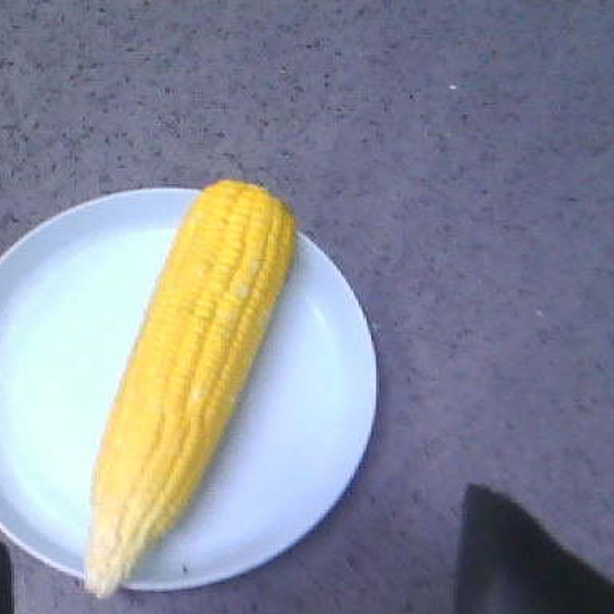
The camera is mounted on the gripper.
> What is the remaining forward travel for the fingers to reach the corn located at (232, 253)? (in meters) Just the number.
0.213
